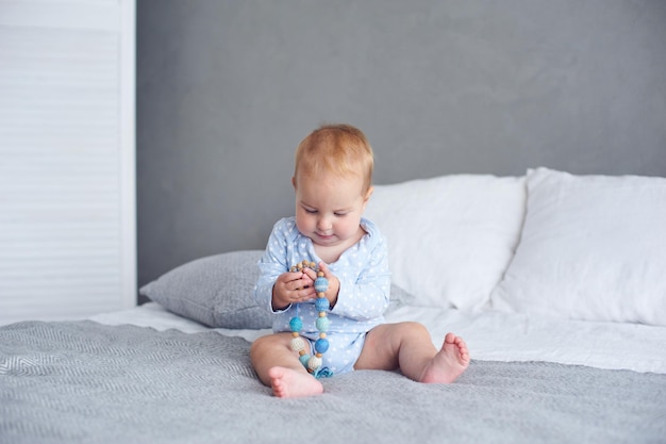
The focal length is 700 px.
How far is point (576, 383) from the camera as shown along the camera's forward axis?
1.29 meters

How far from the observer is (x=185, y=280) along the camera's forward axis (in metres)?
2.05

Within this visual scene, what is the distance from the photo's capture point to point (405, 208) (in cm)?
231

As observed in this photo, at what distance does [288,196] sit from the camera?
9.82 feet

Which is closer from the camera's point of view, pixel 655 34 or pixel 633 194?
pixel 633 194

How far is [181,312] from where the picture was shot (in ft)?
6.59

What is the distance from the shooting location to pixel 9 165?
107 inches

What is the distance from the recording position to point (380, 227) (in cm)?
229

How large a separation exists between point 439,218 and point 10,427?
153 centimetres

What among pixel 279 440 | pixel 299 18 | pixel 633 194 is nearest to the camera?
pixel 279 440

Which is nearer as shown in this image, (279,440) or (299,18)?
(279,440)

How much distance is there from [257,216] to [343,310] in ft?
5.61

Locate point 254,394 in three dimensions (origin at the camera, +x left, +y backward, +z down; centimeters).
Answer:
(13, -120, 29)

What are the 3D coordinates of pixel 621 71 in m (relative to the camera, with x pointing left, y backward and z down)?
(-1.03, -2.50, -0.53)

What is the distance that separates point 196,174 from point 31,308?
86cm

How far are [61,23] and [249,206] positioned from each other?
1037mm

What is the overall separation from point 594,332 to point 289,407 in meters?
0.93

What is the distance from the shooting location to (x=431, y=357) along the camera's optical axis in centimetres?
135

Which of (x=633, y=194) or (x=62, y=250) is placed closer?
(x=633, y=194)

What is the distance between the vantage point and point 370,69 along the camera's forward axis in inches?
113

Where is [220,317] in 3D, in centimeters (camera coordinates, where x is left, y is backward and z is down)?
(29, -184, 25)

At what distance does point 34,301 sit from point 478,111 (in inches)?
74.6

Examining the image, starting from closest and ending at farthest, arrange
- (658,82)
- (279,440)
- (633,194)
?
(279,440), (633,194), (658,82)
